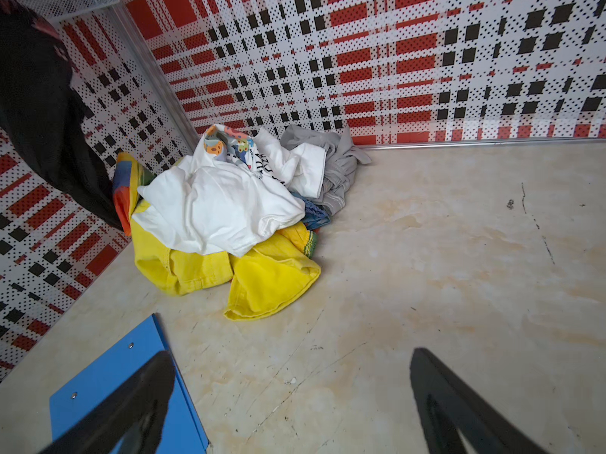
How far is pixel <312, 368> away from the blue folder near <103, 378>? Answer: 30.6 cm
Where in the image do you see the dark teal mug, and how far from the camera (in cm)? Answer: Not in view
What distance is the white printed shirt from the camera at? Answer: 37.9 cm
